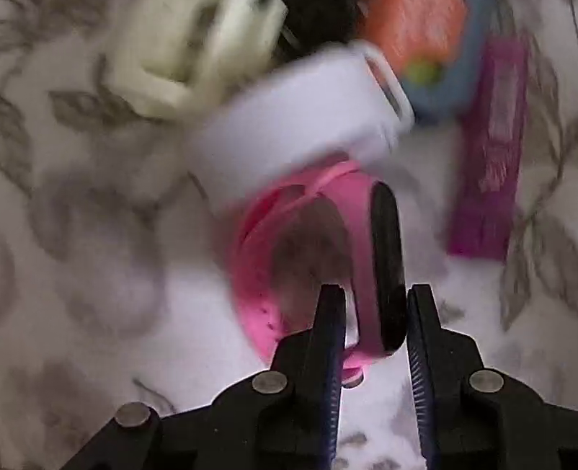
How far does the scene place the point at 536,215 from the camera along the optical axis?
5.61 inches

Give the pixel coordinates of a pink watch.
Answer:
(285, 246)

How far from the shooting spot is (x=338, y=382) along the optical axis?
0.09 meters

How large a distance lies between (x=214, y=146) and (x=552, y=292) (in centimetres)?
12.8

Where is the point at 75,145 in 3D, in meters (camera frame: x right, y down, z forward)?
(-0.079, -0.030, 0.145)

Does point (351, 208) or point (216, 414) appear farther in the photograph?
point (351, 208)

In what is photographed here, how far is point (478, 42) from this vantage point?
0.420 feet

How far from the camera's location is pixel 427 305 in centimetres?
10.3

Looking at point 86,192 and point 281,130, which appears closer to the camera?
point 281,130

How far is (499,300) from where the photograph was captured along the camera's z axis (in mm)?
142

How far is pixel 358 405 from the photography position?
0.466 feet

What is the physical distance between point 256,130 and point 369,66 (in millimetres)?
36

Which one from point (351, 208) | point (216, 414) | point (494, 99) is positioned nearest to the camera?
point (216, 414)

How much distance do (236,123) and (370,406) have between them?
102 mm

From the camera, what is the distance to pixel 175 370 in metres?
0.14

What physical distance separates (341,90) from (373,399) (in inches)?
3.99

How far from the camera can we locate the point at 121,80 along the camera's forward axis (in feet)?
0.38

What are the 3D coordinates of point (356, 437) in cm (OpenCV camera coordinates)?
(2.1, 7.1, 14.2)
